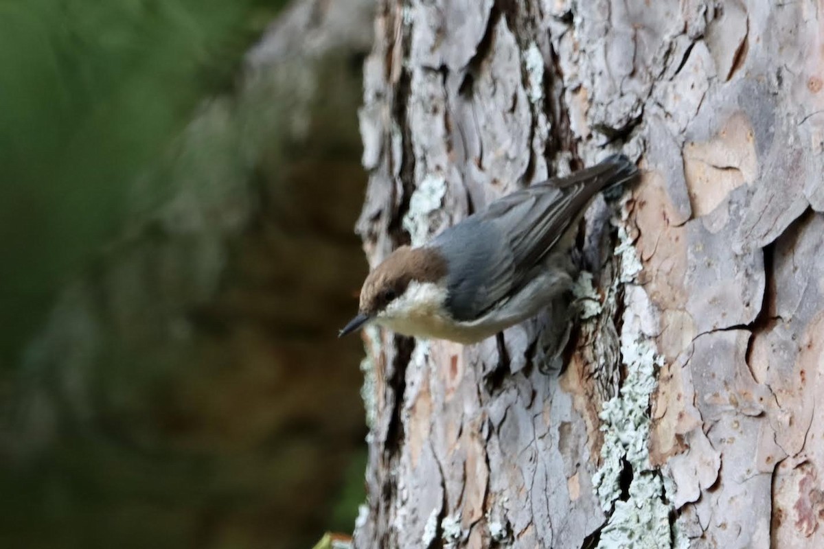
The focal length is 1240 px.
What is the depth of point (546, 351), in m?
0.362
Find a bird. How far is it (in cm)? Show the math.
Location: (487, 263)
Edges: (338, 334), (638, 171)
Size in pixels = sqrt((638 - 338)**2 + (334 - 171)**2) = 341 px
Physical size ~ 10.2 cm
Depth = focal length * physical size / size in pixels = 1240 * 10.2 / 341 = 37.1 cm
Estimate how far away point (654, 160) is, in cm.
34.6
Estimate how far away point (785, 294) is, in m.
0.306
